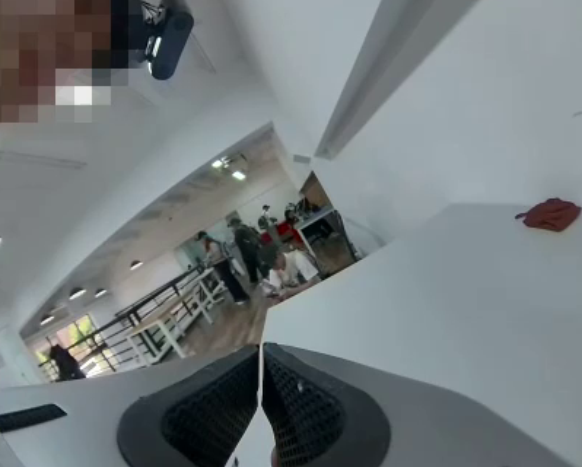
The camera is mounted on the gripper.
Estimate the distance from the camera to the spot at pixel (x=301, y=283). 186 cm
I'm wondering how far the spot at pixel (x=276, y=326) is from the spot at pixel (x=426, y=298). 50 cm
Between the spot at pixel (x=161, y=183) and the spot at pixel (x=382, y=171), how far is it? 229 cm
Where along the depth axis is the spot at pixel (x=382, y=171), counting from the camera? 137 cm
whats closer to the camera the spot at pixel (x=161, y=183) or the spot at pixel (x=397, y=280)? the spot at pixel (x=397, y=280)
